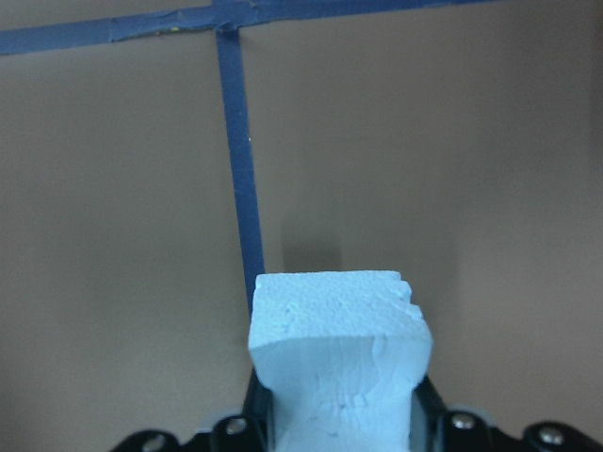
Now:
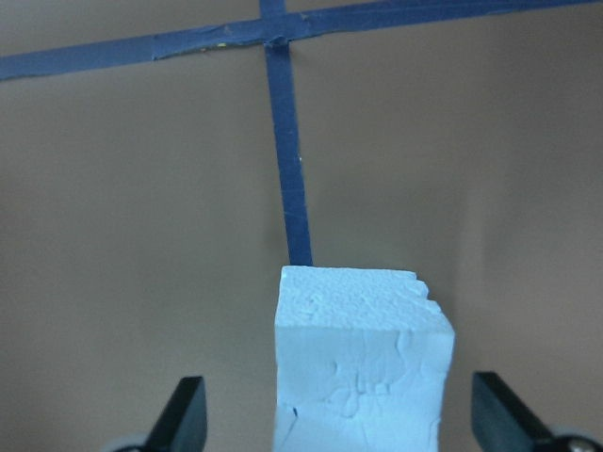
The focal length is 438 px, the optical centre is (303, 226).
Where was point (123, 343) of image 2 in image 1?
[81, 313]
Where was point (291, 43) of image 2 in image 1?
[240, 29]
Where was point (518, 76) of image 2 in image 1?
[454, 65]
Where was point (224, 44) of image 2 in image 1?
[177, 28]
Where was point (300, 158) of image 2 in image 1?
[249, 139]
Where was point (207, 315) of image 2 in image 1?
[161, 288]
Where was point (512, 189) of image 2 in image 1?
[448, 173]
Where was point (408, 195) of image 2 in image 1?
[351, 176]
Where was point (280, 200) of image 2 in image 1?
[230, 178]
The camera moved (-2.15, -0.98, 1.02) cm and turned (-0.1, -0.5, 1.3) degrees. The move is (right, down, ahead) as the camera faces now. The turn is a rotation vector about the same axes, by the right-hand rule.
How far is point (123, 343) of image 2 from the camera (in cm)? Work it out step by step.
Same point in image 1: (81, 313)
Lens distortion: small
Without the rotation = (81, 313) rotated by (0.1, 0.5, -1.3) degrees = (88, 317)
Parallax in x = 88 - 123 = -35 px
Pixels from centre = 88 - 303 = -215 px
Depth = (focal length × move right - pixels from centre × move ahead) / parallax = (438 × (-2.15) - (-215) × 1.02) / (-35) = (-941.7 - (-219.3)) / (-35) = -722.4 / (-35) = 20.6 cm
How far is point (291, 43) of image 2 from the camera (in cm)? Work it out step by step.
Same point in image 1: (240, 29)
Lens distortion: small
Without the rotation = (240, 29) rotated by (0.1, 0.5, -1.3) degrees = (239, 30)
Parallax in x = 239 - 291 = -52 px
Pixels from centre = 239 - 303 = -64 px
Depth = (focal length × move right - pixels from centre × move ahead) / parallax = (438 × (-2.15) - (-64) × 1.02) / (-52) = (-941.7 - (-65.28)) / (-52) = -876.42 / (-52) = 16.9 cm
